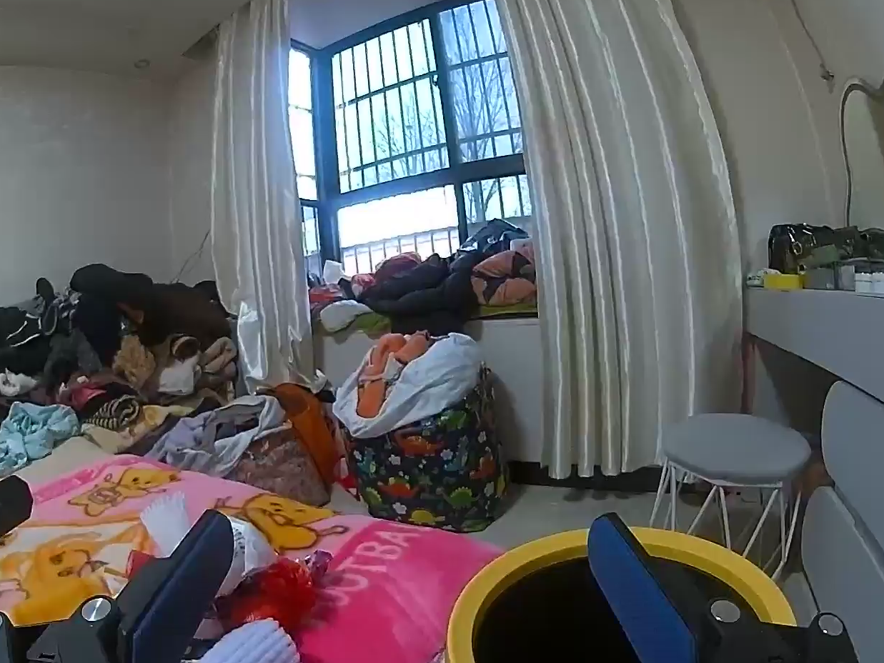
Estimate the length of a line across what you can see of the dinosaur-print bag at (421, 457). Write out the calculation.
Actual size ≈ 49.9 cm
Edges: (350, 469), (499, 446)
Size in pixels = √((499 − 350)² + (469 − 446)²) = 151 px
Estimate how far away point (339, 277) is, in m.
2.245
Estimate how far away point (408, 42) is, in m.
2.102
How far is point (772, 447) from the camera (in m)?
0.632
